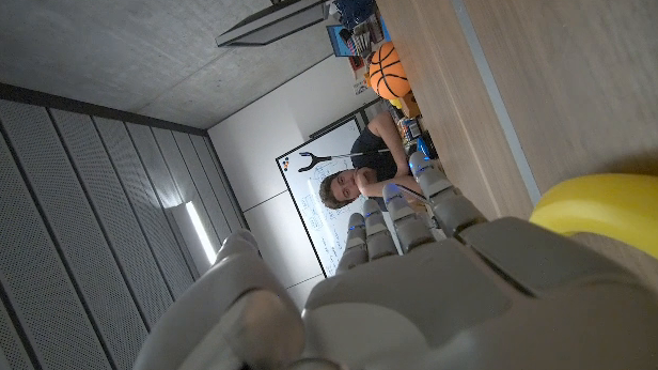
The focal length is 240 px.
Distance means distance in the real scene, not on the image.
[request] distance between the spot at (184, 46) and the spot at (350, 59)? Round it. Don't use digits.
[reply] one hundred eighteen centimetres
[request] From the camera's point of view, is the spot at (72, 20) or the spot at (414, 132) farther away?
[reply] the spot at (72, 20)
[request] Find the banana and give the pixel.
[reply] (608, 206)
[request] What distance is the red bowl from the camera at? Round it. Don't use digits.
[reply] red bowl not visible
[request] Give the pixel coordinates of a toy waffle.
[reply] toy waffle not visible
